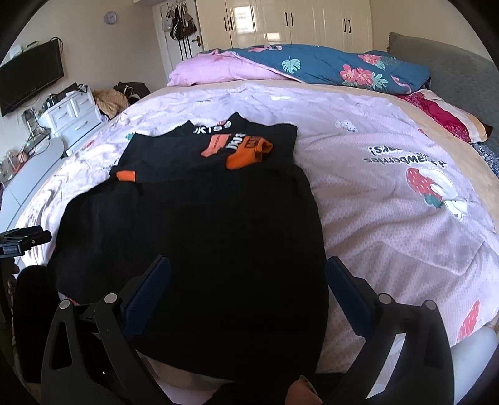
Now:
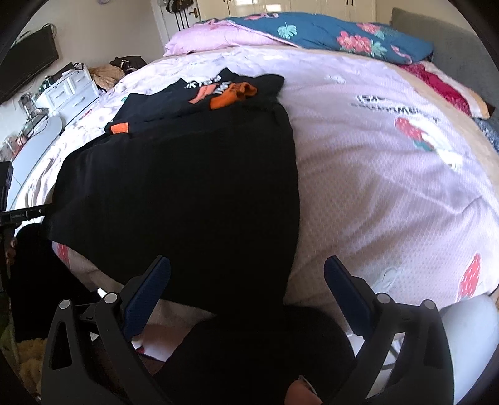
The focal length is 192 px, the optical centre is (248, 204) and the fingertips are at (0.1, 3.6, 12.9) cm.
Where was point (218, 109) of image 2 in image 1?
[235, 170]
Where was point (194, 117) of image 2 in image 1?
[208, 178]
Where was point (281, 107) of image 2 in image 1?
[301, 172]
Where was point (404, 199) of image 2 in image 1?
[417, 272]
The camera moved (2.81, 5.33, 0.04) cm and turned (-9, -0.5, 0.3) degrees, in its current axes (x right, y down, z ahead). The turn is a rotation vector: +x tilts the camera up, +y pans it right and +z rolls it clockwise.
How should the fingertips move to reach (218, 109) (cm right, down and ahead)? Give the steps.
Match in image 1: (235, 170)
Lens distortion: too large to triangulate
Depth: about 26.4 cm
Right of the camera: about -4.5 cm
Down from the camera: about -14.6 cm
Offset = (right, down, depth) - fingertips = (-4.5, -14.6, 26.4) - (0.1, 3.6, 12.9) = (-4.6, -18.2, 13.5) cm
Is that point where the fingertips would close? no
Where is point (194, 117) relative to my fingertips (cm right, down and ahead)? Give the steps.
Match in image 1: (208, 178)
Lens distortion: too large to triangulate
Depth: about 26.5 cm
Right of the camera: about -8.3 cm
Down from the camera: about -13.4 cm
Offset = (right, down, depth) - fingertips = (-8.3, -13.4, 26.5) - (0.1, 3.6, 12.9) = (-8.4, -17.0, 13.6) cm
Is that point where the fingertips would close? no
